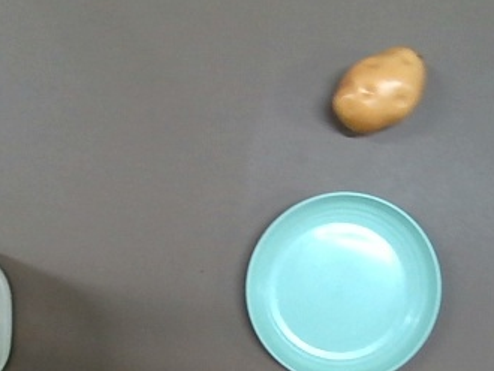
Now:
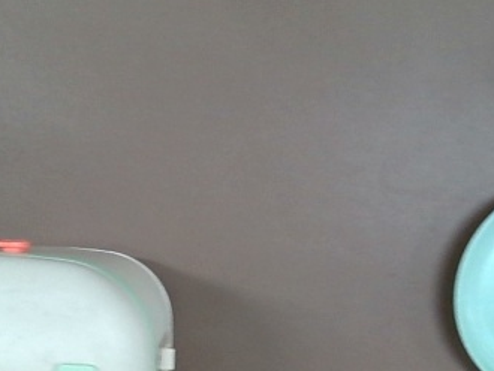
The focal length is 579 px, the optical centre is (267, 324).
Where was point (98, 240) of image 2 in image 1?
out of view
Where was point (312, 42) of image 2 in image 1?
[129, 76]
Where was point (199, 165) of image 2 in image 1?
[38, 175]
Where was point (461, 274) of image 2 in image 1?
[252, 270]
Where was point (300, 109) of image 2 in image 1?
[120, 131]
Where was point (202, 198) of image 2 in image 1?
[41, 203]
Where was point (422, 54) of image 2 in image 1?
[222, 87]
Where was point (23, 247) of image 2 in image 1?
out of view
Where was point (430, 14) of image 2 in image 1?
[227, 54]
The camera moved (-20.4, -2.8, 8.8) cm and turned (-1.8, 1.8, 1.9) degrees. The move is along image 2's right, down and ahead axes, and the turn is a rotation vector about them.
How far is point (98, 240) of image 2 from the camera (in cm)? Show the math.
Same point in image 1: out of view, so can't triangulate
Depth by eye ≈ 51.0 cm
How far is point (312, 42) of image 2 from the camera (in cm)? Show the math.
Same point in image 1: (129, 76)
Lens distortion: small
With the camera's turn undone = (129, 76) rotated by (1.8, -1.8, -1.9) degrees = (99, 57)
Parallax in x = 99 − 312 = -213 px
Pixels from centre = 99 − 267 = -168 px
Depth = (focal length × move right − pixels from centre × move ahead) / parallax = (579 × (-20.4) − (-168) × 8.8) / (-213) = (-11811.6 − (-1478.4)) / (-213) = -10333.2 / (-213) = 48.5 cm
